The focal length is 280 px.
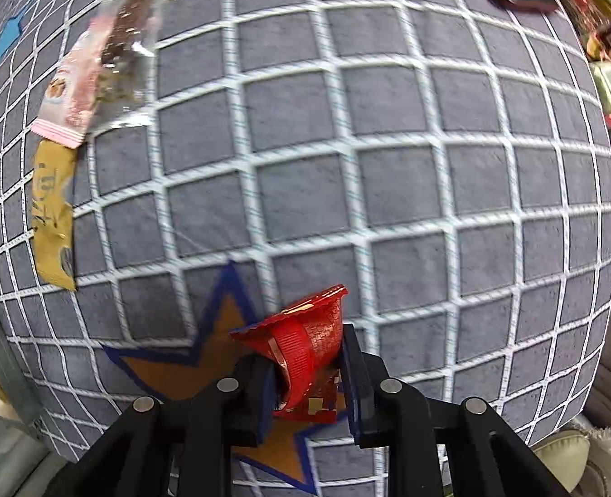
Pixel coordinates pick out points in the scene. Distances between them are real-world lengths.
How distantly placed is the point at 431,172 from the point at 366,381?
0.320ft

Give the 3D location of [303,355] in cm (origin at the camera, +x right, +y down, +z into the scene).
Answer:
(-0.1, 3.9, 9.8)

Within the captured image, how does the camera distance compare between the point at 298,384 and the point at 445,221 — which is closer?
the point at 298,384

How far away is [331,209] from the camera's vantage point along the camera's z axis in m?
0.128

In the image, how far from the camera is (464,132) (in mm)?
116

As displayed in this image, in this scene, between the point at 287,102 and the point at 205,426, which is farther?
the point at 287,102

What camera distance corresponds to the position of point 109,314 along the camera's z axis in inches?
5.69

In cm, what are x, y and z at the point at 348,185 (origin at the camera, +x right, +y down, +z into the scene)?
(2.0, -2.9, 12.6)

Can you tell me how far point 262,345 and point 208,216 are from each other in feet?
0.227

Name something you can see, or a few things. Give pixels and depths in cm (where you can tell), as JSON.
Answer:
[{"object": "crumpled red snack packet", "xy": [307, 336], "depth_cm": 10.1}, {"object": "orange star", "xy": [181, 358]}]

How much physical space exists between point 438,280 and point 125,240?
0.558 feet

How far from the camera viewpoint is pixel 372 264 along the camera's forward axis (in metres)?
0.131

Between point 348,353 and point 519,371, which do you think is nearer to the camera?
point 348,353

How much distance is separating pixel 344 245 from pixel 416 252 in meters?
0.036

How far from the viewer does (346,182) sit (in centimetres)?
12.5

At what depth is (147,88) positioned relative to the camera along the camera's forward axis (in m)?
0.119

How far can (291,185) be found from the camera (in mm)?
127

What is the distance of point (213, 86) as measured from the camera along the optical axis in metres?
0.119
